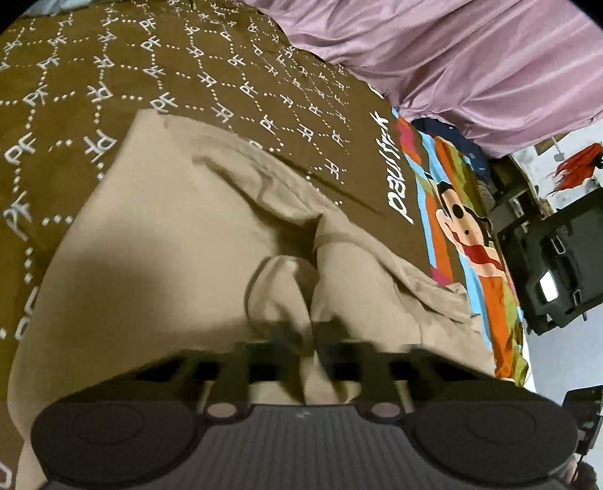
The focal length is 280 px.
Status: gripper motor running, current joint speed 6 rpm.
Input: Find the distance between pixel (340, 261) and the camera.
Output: 176 millimeters
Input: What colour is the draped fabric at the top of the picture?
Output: The draped fabric is pink.
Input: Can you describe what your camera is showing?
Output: A crumpled beige garment lies on a brown patterned cover in front of my dark gripper, with a colourful cartoon-printed cloth and pink draped fabric beyond it.
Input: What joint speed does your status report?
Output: 6 rpm.
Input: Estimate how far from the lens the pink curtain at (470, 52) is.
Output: 805 millimeters
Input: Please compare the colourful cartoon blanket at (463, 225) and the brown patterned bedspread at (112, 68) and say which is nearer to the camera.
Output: The brown patterned bedspread
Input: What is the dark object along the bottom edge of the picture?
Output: My gripper.
